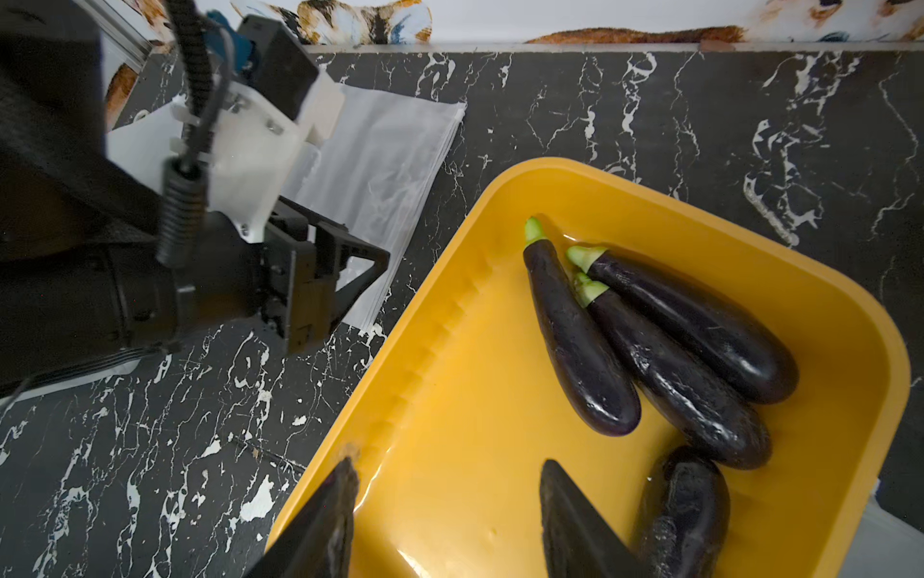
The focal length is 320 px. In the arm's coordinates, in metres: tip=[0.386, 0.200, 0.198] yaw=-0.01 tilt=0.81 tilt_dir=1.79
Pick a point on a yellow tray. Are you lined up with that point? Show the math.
Yellow tray: at (474, 425)
Going straight down, the gripper lands at: (500, 433)
Error right in the picture ≈ -0.021 m
Error up in the picture ≈ 0.005 m
Picture right, in the arm's axes = (cos(yaw), sin(yaw)) = (cos(-0.01), sin(-0.01)) = (1.000, -0.010)
Picture up, in the arm's axes = (-sin(yaw), cos(yaw)) = (0.010, 1.000)
Move = error right · picture right + error up · picture up = -0.021 · (1.000, -0.010) + 0.005 · (0.010, 1.000) = (-0.021, 0.005) m
Goal = tip + move = (0.386, 0.200) + (-0.021, 0.005) = (0.365, 0.205) m
Length of the move = √((-0.021)² + 0.005²) = 0.022 m
Lined up (within 0.02 m)? 0.022 ≥ 0.02, so no
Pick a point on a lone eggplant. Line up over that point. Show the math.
Lone eggplant: at (685, 510)
Going straight down, the gripper lands at: (500, 433)
Error right in the picture ≈ 0.110 m
Error up in the picture ≈ -0.036 m
Picture right, in the arm's axes = (cos(yaw), sin(yaw)) = (cos(-0.01), sin(-0.01)) = (1.000, -0.010)
Picture up, in the arm's axes = (-sin(yaw), cos(yaw)) = (0.010, 1.000)
Move = error right · picture right + error up · picture up = 0.110 · (1.000, -0.010) + (-0.036) · (0.010, 1.000) = (0.110, -0.037) m
Goal = tip + move = (0.386, 0.200) + (0.110, -0.037) = (0.496, 0.163) m
Length of the move = √(0.110² + (-0.037)²) = 0.116 m
Lined up before the move (within 0.02 m)? 0.116 ≥ 0.02, so no
